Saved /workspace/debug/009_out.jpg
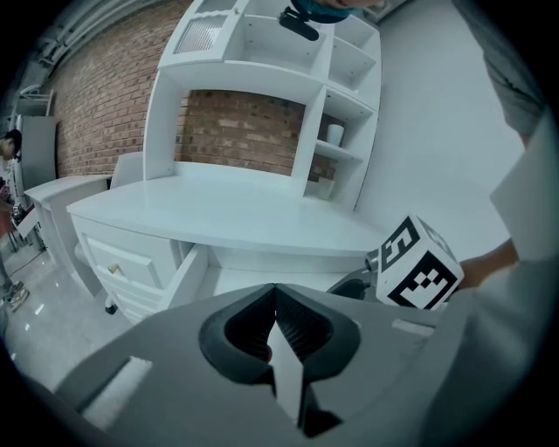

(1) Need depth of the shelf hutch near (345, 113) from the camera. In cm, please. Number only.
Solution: 53.7
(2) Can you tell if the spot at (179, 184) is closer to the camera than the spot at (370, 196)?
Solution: yes
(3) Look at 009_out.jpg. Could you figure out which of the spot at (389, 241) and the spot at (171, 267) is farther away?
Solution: spot at (171, 267)
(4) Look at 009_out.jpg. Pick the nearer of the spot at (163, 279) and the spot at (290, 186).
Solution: spot at (163, 279)
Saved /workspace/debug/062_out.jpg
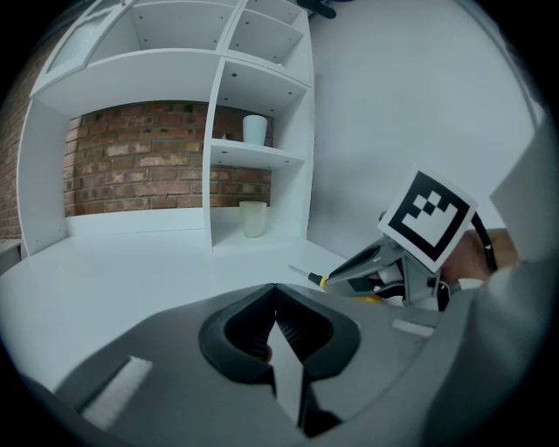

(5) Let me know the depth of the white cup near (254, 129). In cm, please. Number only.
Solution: 35.0
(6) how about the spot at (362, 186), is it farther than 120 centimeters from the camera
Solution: no
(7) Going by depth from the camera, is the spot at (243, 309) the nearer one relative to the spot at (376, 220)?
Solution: yes
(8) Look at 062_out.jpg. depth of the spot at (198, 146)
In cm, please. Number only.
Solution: 46.5
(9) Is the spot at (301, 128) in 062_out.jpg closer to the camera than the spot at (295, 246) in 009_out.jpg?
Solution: no
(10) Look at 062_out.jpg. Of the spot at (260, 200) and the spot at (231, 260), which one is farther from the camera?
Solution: spot at (260, 200)
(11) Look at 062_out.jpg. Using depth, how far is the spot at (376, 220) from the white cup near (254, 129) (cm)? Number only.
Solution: 59.2
